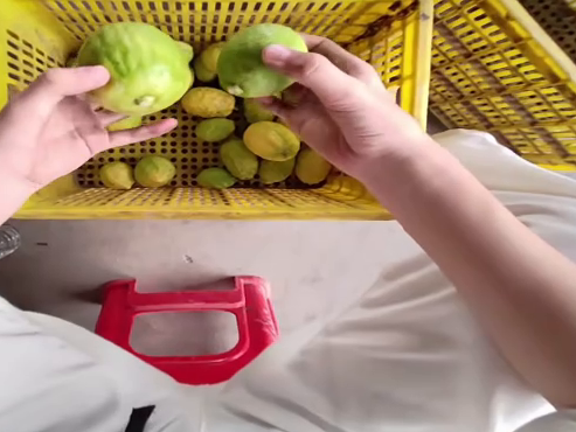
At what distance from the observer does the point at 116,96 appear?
0.178m

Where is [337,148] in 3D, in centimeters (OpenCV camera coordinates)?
(3.1, -5.9, 24.4)

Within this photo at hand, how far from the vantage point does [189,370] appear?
49.3 cm

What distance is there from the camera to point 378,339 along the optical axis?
13.50 inches

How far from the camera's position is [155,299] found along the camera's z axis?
0.616m

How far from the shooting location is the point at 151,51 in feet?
0.562

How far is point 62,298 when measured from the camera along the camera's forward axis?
690mm

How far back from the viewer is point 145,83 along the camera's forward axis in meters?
0.178

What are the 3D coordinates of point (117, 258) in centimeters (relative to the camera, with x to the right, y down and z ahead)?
(-32.5, 11.0, 66.2)

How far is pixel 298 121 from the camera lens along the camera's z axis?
0.849 feet

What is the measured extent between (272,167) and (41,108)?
0.463 meters

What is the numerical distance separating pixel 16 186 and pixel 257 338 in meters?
0.460

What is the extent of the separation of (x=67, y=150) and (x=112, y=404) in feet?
0.992

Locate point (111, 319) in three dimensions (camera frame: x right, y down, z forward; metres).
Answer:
(-0.276, 0.216, 0.558)

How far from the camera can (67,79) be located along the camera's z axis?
15.5cm
